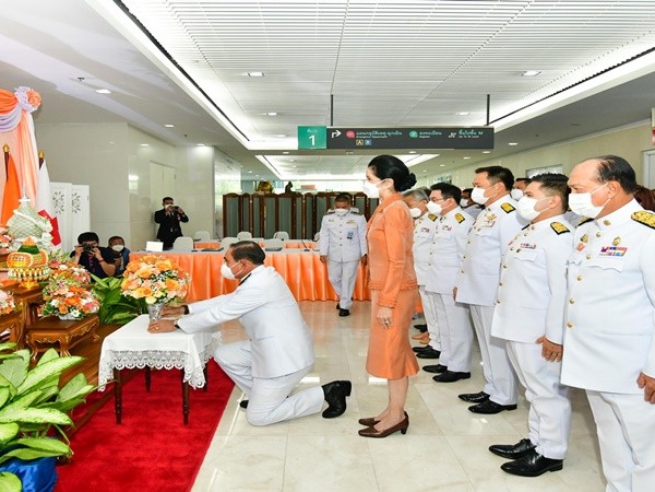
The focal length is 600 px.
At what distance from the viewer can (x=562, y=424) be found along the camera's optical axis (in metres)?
3.17

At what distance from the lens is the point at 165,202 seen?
39.3 feet

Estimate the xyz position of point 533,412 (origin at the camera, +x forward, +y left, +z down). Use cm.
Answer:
(334, -113, 92)

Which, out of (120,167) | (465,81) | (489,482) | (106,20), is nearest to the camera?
(489,482)

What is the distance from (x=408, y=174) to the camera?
3574 millimetres

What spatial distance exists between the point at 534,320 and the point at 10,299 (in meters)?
3.33

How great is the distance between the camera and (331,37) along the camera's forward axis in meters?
6.24

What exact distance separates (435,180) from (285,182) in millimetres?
12659

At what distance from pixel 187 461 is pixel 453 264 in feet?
9.31

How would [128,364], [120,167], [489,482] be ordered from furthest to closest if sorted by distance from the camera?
[120,167]
[128,364]
[489,482]

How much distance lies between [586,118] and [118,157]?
819 cm

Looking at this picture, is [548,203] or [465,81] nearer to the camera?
[548,203]

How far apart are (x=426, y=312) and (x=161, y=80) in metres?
4.05

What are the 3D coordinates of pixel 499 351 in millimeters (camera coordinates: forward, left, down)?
(4145, -1175, 721)

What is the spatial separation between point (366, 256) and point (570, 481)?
532 cm

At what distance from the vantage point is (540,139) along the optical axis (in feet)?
43.0

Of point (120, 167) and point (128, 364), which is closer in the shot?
point (128, 364)

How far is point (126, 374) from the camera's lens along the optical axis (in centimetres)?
462

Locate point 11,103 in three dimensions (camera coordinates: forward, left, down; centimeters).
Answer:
(661, 355, -160)

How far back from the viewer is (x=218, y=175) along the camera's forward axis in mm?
16732

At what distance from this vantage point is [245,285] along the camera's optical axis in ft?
12.4

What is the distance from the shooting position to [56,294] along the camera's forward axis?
13.9ft
